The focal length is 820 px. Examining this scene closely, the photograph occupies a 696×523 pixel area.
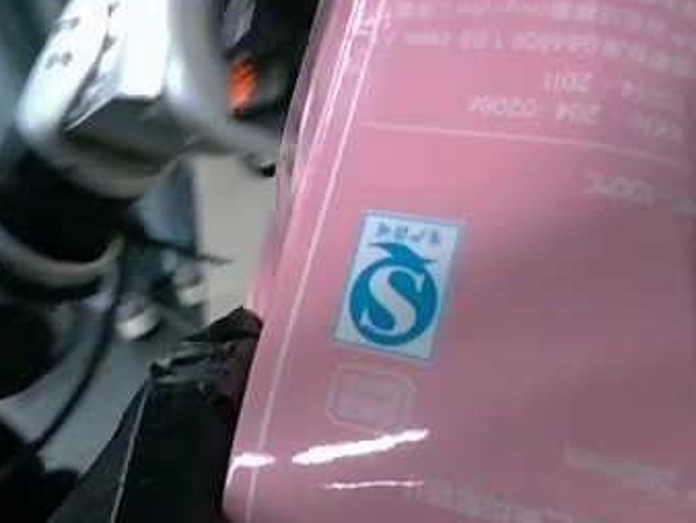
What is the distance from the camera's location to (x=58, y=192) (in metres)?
0.287

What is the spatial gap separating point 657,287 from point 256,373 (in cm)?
3.2

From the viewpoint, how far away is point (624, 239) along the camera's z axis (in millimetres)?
63

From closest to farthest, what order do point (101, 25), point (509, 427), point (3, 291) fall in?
1. point (509, 427)
2. point (101, 25)
3. point (3, 291)

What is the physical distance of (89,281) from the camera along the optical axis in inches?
12.79

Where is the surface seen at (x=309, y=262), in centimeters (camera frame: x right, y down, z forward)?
(-0.3, 0.0, 6.8)

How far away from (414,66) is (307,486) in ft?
0.118

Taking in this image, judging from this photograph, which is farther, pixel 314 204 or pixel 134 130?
pixel 134 130

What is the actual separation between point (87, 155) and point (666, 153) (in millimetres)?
233

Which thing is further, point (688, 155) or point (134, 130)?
point (134, 130)

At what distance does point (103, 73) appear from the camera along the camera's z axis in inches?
9.39

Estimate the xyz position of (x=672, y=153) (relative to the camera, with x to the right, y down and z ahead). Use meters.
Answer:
(0.025, -0.008, 0.065)

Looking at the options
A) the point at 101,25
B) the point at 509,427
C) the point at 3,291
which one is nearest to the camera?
the point at 509,427

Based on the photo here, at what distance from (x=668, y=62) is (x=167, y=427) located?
0.050m

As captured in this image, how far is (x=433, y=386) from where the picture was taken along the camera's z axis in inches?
2.45

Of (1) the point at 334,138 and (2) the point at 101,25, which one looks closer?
(1) the point at 334,138

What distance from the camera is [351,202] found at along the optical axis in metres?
0.068

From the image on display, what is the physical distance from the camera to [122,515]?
0.059 m

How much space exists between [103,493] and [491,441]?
0.098 feet

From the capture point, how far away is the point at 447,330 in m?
0.063

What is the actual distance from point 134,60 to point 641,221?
0.605ft

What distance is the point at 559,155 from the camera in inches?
2.53

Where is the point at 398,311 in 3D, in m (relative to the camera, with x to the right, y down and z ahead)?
(0.004, 0.004, 0.064)
